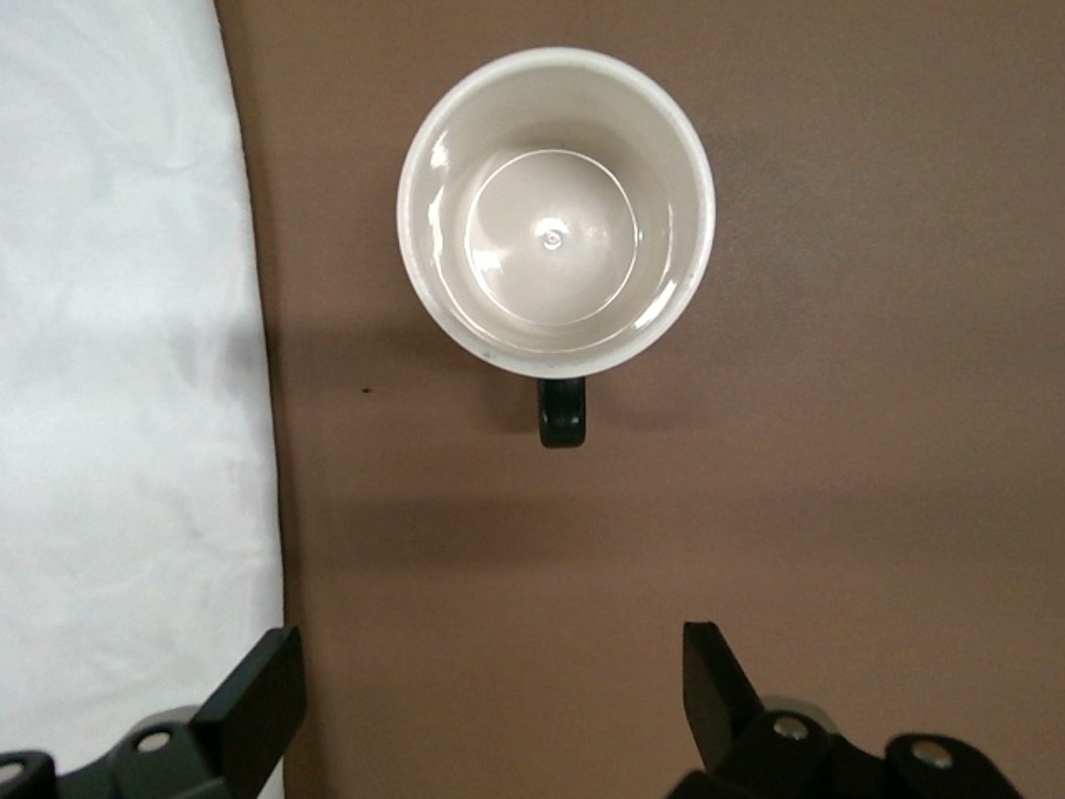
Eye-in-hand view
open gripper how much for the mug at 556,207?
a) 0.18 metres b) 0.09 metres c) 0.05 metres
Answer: b
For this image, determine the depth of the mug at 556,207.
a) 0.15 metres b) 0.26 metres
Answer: b
